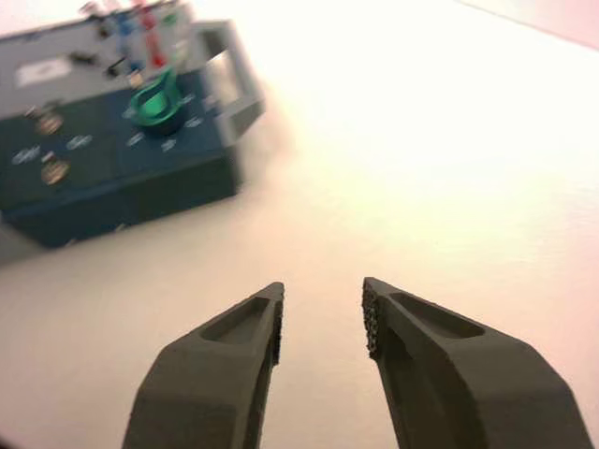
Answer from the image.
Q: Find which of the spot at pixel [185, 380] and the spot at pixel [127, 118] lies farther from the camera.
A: spot at pixel [127, 118]
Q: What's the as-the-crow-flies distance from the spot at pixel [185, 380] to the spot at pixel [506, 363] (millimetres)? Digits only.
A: 61
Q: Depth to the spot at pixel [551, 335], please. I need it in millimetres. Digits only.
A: 371
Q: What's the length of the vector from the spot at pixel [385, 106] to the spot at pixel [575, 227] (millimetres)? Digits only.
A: 247
